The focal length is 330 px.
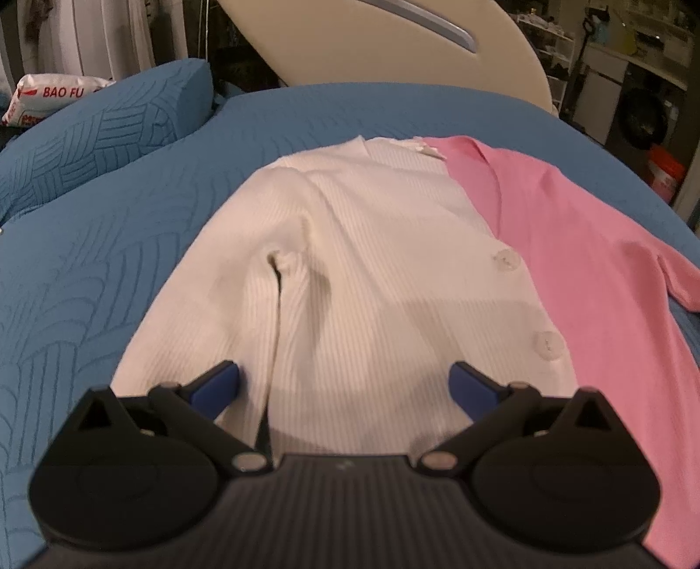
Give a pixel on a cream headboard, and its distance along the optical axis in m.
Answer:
[394, 44], 0.676 m

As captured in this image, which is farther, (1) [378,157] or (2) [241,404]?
(1) [378,157]

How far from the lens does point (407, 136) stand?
14.74 inches

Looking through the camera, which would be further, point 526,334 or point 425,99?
point 425,99

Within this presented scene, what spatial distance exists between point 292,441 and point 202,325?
0.273 feet

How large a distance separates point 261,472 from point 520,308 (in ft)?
0.55

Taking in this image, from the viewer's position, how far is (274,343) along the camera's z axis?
0.15m

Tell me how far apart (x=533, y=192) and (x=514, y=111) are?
387 mm

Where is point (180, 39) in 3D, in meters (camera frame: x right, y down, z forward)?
(-0.801, -1.218, 1.082)

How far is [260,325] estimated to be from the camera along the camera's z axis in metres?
0.16

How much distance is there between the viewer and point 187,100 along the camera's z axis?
44.6cm

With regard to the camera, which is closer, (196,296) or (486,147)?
(196,296)

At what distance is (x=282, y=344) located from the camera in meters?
0.15

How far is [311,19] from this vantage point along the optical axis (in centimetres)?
63.2

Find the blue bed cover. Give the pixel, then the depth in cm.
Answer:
[110,245], 24.3 cm

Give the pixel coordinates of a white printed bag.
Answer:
(48, 99)

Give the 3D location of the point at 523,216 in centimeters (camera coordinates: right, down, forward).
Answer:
(15.6, -6.4, 25.2)

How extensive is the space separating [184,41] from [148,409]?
1769 mm

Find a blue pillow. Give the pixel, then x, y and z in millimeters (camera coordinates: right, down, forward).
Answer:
(114, 127), at (-387, -273, 396)

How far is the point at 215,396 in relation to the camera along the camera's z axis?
110 millimetres

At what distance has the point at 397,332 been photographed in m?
0.17

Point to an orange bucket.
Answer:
(665, 173)
